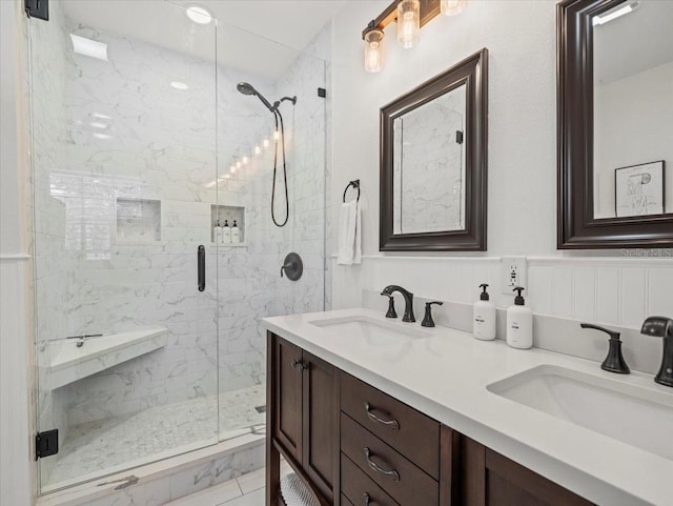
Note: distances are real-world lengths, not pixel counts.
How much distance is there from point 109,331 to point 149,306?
0.27 m

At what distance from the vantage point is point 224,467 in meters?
1.75

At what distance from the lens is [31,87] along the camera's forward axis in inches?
57.5

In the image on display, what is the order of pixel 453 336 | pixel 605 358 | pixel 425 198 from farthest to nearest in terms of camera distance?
pixel 425 198 > pixel 453 336 > pixel 605 358

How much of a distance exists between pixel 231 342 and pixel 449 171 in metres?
2.03

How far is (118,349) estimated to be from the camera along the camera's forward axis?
2068mm

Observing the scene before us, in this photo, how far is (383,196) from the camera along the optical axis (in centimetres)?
165

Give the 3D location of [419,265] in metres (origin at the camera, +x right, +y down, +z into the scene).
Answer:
(0.37, 0.06, 1.45)

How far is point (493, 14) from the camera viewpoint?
1163 millimetres

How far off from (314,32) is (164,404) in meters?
2.80

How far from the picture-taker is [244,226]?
8.51ft

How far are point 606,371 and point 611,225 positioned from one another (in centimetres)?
37

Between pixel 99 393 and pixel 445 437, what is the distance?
7.72 ft

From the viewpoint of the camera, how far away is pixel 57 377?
171cm

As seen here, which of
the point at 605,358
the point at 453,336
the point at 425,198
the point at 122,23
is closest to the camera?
the point at 605,358

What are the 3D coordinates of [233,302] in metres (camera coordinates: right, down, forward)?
(-0.80, 0.39, 2.56)

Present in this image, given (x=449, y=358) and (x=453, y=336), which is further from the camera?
(x=453, y=336)

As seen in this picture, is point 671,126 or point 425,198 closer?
point 671,126

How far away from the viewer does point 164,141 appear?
2.37 metres

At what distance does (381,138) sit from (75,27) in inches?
80.9

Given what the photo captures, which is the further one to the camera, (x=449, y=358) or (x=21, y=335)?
(x=21, y=335)

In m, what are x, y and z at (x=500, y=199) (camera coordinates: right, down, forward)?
(0.57, -0.19, 1.14)

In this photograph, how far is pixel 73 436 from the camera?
192cm
